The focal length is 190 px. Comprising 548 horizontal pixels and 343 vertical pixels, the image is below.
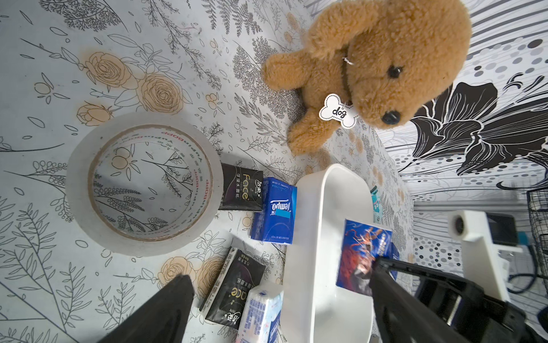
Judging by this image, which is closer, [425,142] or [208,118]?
[208,118]

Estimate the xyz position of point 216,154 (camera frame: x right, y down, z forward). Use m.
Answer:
(-0.056, -0.015, 0.176)

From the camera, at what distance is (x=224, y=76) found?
0.800 feet

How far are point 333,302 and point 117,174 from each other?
14.23 inches

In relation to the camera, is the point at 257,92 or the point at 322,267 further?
the point at 322,267

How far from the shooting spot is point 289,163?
0.311m

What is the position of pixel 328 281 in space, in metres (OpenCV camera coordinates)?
(0.091, 0.180, 0.341)

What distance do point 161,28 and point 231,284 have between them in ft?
0.840

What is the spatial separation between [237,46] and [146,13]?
0.105m

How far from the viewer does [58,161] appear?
0.459 feet

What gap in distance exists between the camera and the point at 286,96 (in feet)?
1.058

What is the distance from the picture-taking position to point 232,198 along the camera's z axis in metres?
0.205

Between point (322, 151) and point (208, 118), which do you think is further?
point (322, 151)

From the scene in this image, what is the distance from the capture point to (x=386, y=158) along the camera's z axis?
2.084 ft

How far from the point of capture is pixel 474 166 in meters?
0.607

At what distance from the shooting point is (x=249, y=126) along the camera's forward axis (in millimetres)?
263

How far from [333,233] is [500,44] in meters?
0.465
